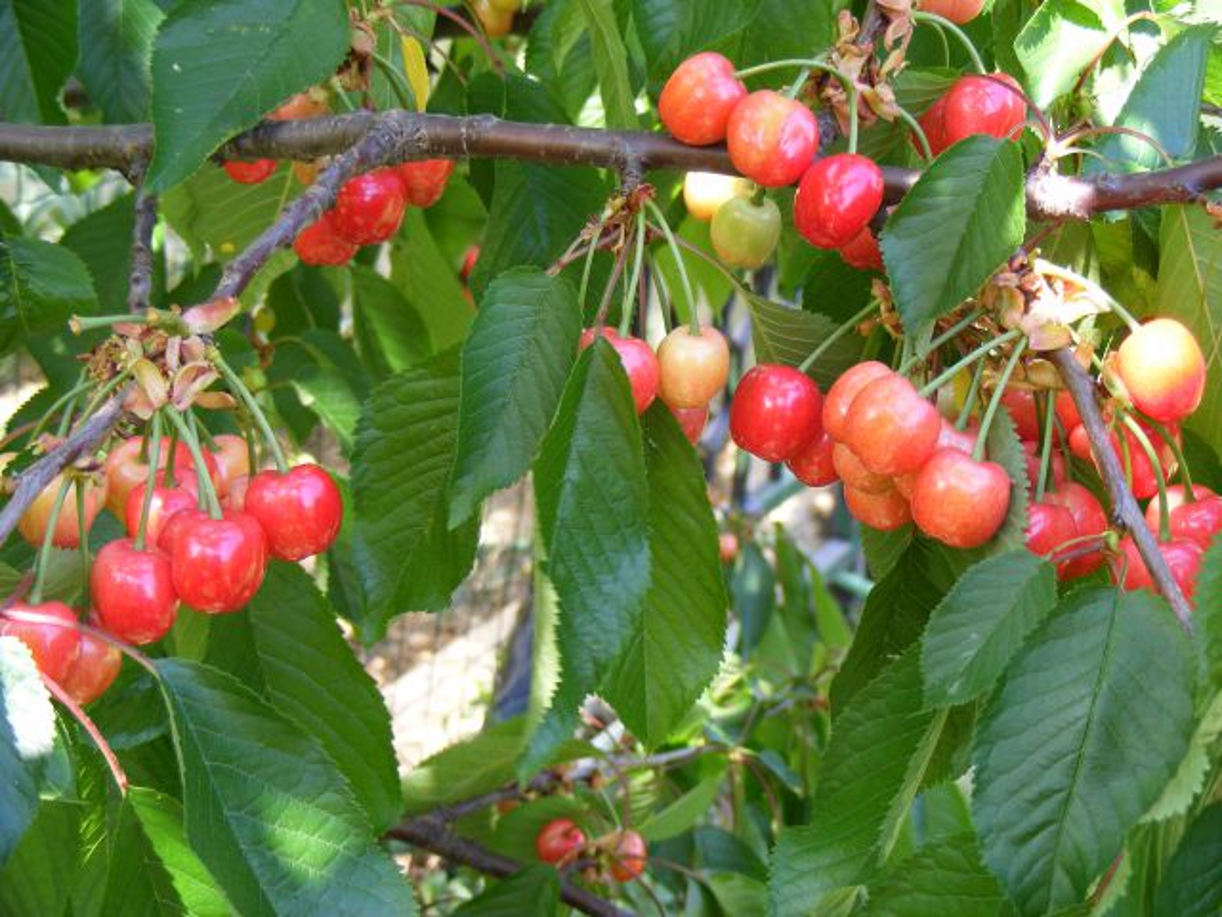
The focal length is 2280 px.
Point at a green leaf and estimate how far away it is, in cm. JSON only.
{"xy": [592, 530], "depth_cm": 47.4}
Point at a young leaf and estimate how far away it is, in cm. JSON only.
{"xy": [1079, 744], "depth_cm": 42.6}
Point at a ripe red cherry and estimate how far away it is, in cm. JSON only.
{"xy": [134, 591], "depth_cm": 48.4}
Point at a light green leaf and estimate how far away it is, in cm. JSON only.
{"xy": [510, 381], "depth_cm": 48.9}
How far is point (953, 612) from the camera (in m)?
0.456
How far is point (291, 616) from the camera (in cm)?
57.0
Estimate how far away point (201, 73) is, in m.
0.502
